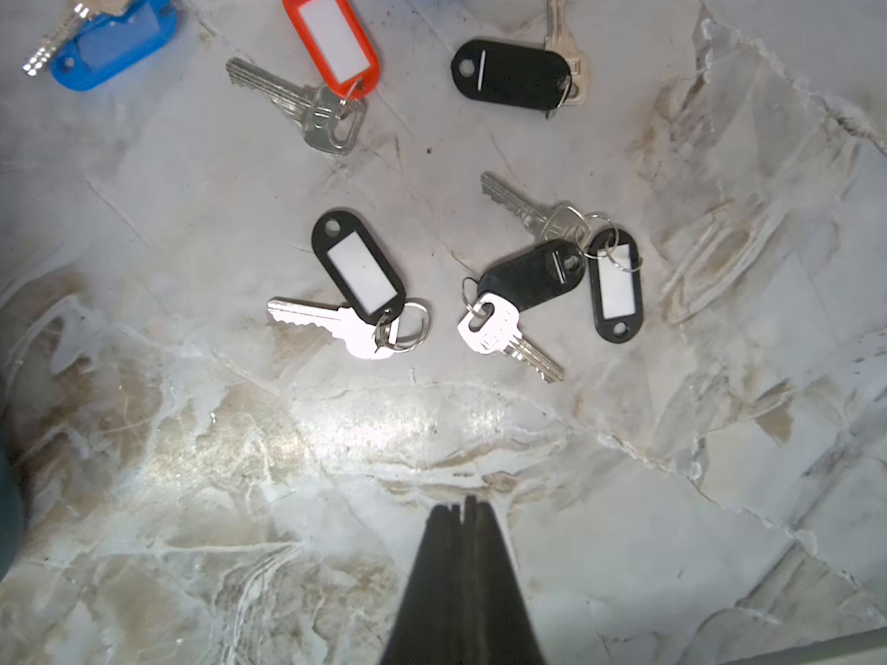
Should I advise someone starting from the blue-tagged key at pixel x=111, y=42 to search to the right in the image for the red-tagged key at pixel x=318, y=7?
A) yes
B) no
A)

To help a person at the camera spot the black-tagged key at pixel x=346, y=250, should I tell them it's left or right of the blue-tagged key at pixel x=111, y=42?
A) left
B) right
B)

